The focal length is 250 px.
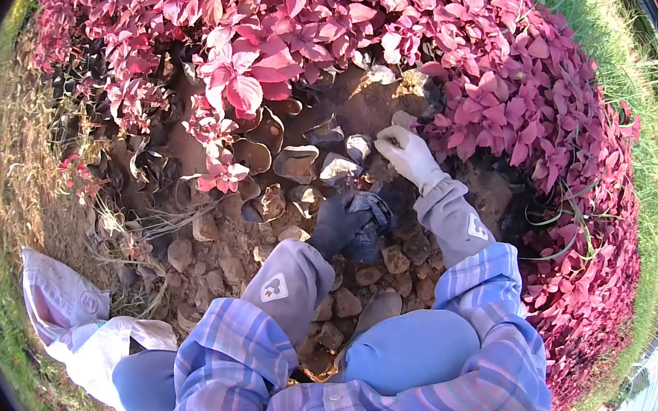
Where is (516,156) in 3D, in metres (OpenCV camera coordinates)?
(0.335, -0.086, 0.352)

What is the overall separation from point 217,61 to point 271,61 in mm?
72

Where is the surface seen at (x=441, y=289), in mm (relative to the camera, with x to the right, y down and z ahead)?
(173, 132, 347)

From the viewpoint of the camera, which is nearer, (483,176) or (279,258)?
(279,258)

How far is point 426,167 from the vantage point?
367mm

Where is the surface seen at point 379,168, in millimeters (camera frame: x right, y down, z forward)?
(104, -75, 507)

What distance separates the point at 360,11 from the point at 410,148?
0.771ft

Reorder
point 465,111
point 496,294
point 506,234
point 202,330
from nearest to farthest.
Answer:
point 202,330 → point 496,294 → point 465,111 → point 506,234

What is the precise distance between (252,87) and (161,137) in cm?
32.0

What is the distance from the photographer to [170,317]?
470 millimetres

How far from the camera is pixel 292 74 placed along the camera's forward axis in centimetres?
29.6

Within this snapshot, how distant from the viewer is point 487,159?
20.66 inches

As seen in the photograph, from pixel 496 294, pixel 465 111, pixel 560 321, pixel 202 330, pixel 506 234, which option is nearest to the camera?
pixel 202 330

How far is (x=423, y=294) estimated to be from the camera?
0.545 metres

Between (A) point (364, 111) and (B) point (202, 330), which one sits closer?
(B) point (202, 330)

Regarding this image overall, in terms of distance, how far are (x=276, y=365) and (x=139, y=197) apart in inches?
19.82

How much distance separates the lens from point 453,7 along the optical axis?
0.291 metres

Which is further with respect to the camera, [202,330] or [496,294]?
[496,294]

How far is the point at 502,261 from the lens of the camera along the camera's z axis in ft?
0.955

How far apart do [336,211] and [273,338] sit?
0.685ft

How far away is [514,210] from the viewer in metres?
0.581

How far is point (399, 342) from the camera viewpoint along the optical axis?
21.2 cm

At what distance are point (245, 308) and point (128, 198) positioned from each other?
449 millimetres
